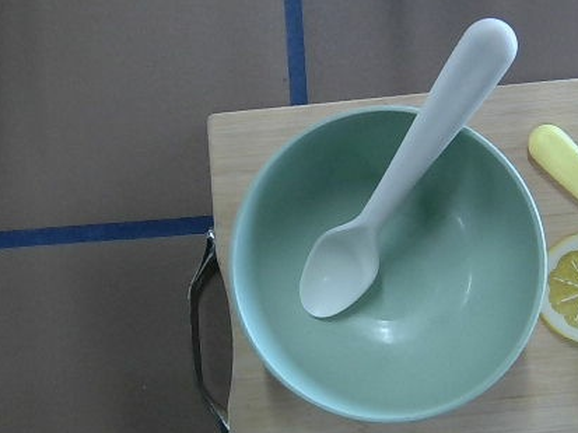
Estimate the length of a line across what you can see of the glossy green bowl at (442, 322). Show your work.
Real size ≈ 13.5 cm
Opposite edges: (388, 108), (388, 421)
Apparent size = 421 - 108 = 313 px
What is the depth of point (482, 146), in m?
0.280
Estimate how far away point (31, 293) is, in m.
0.367
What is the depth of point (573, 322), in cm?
34.2
